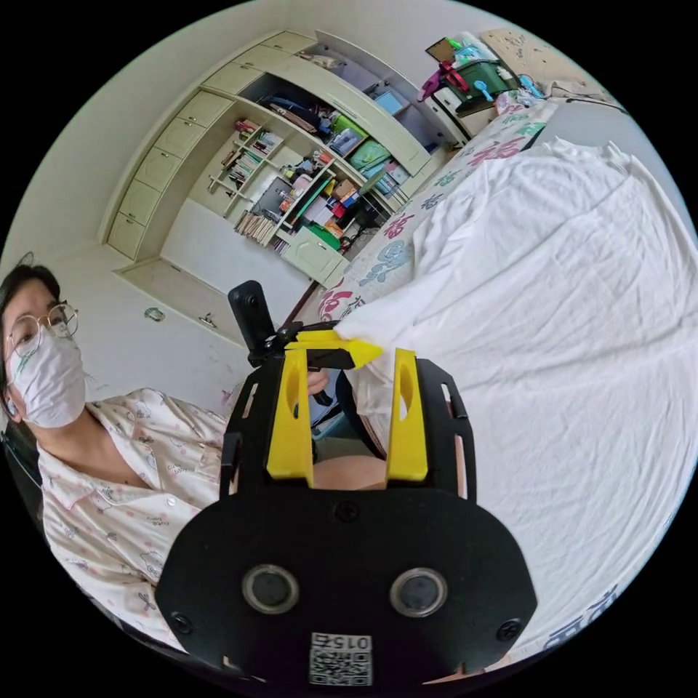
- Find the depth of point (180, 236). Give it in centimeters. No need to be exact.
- Roughly 266 centimeters from the viewpoint.
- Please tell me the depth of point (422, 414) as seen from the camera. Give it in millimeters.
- It's 78 millimeters away.
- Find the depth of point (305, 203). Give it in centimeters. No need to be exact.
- Point (305, 203) sits about 272 centimeters away.
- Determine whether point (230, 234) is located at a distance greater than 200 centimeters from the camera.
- yes
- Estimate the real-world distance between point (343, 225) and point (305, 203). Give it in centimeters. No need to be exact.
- I get 77 centimeters.
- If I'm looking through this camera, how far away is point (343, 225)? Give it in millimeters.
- I'd estimate 3184 millimeters.
